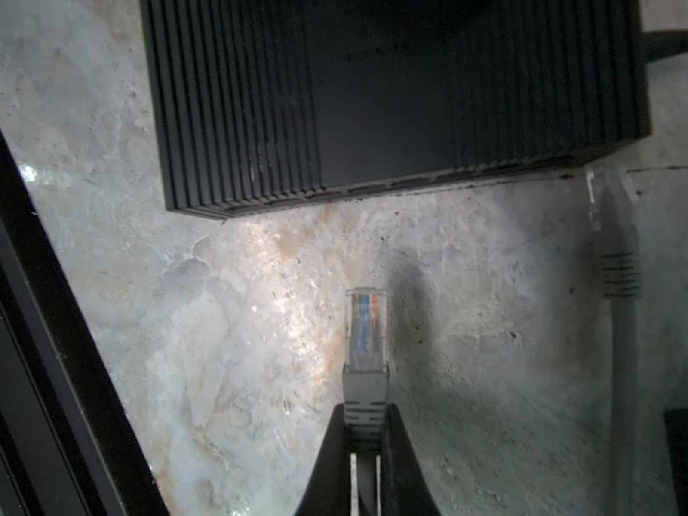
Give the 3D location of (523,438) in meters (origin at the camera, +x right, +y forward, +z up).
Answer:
(0.067, 0.104, -0.063)

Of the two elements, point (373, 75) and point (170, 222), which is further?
point (170, 222)

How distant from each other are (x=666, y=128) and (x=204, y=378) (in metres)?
0.194

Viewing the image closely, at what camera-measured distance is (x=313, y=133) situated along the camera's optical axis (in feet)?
0.286

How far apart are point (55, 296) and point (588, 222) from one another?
220 millimetres

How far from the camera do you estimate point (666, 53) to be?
88 mm

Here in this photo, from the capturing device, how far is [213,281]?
0.406ft

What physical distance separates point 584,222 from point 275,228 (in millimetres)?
114

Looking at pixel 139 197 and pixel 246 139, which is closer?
pixel 246 139

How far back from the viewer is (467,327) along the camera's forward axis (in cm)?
10.6

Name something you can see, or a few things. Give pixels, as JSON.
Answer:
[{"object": "plug", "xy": [364, 330]}]

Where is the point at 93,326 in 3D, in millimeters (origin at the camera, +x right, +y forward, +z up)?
(-109, 136, -28)

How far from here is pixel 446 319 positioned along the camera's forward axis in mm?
107

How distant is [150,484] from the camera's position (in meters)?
0.137

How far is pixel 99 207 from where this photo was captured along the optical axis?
132 millimetres

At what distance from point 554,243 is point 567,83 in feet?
0.161

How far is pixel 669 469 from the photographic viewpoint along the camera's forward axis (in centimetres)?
9.6

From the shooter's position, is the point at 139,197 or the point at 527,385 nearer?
the point at 527,385
